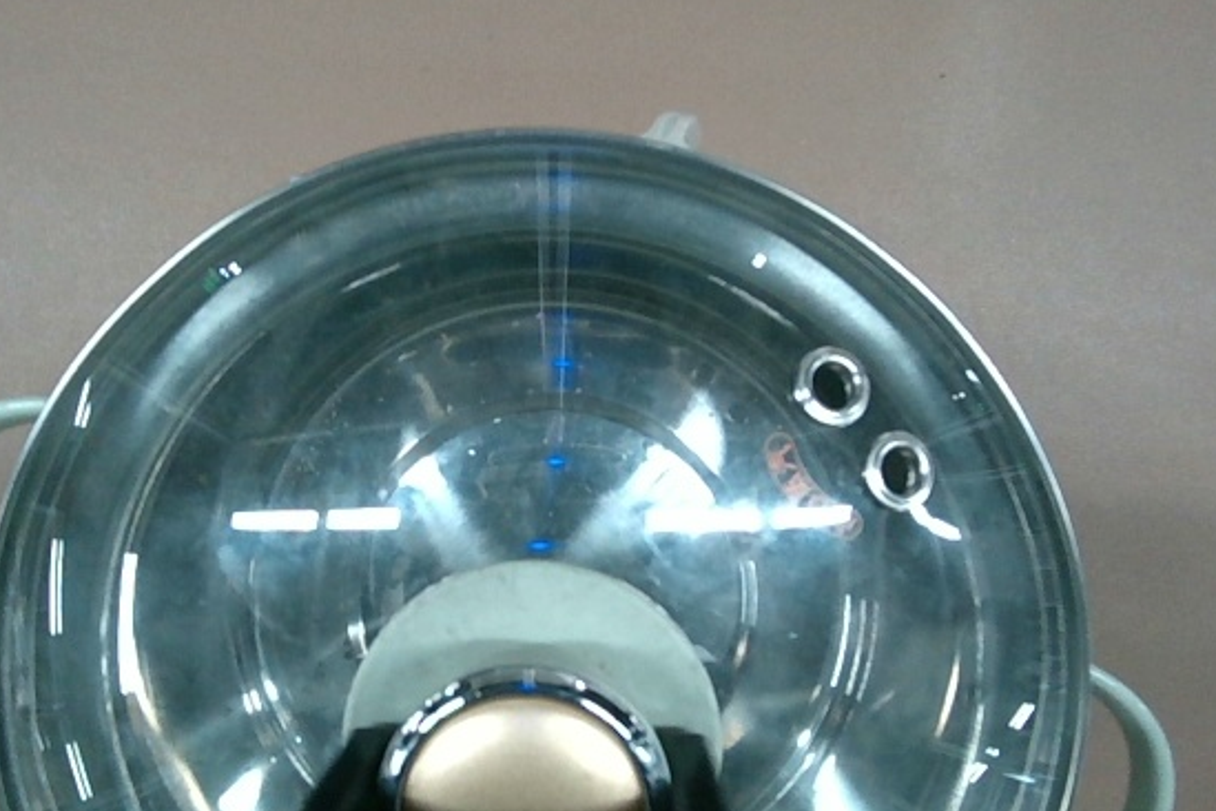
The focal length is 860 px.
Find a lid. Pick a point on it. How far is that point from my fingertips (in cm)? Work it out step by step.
Where the fingertips would meet: at (526, 806), depth: about 16.4 cm
Lid: at (601, 355), depth: about 19.8 cm
Ahead = object depth - fingertip depth = 19.8 - 16.4 = 3.4 cm
Right of the fingertips: about 1.5 cm
Down from the fingertips: about -9.1 cm
Straight-line distance = sqrt(ahead^2 + right^2 + down^2) = sqrt(3.4^2 + 1.5^2 + (-9.1)^2) = 9.8 cm
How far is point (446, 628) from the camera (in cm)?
15.7
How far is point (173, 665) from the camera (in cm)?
20.3
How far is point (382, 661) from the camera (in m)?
0.158
